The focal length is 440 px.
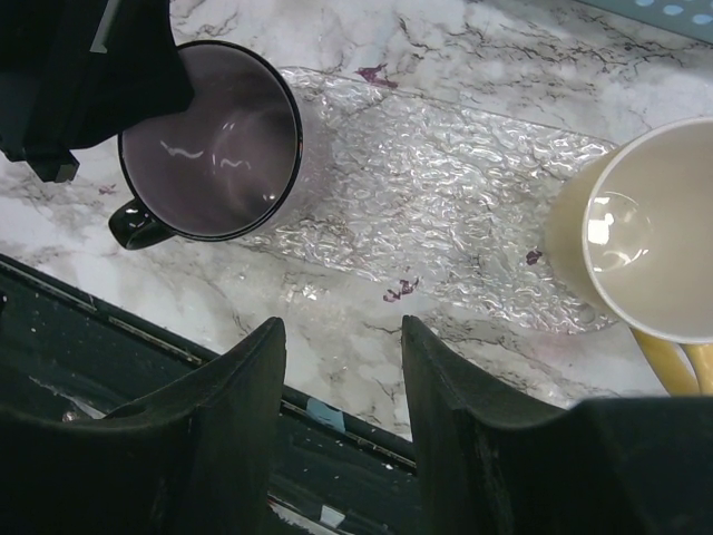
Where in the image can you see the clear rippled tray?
[446, 167]

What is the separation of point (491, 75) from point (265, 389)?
23.2cm

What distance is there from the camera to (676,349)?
200 millimetres

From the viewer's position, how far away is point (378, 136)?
273 mm

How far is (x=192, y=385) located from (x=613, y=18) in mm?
291

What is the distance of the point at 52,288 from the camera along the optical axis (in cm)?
32.2

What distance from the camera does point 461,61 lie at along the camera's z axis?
262 millimetres

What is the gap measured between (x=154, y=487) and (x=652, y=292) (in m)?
0.25

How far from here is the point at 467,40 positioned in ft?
0.85

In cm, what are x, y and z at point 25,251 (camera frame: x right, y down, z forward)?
(-25.0, -1.4, 32.2)

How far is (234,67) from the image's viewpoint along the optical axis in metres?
0.20

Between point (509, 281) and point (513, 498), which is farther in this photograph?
point (509, 281)

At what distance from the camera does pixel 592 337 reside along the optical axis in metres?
0.26

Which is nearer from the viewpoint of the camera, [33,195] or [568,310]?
[568,310]

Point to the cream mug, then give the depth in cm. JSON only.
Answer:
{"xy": [652, 245], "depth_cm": 25.1}

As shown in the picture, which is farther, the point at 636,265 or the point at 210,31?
the point at 210,31

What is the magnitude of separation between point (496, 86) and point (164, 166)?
0.638 feet

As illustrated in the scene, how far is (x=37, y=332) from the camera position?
0.33 m

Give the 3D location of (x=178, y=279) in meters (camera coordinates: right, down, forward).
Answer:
(-0.126, 0.006, 0.304)
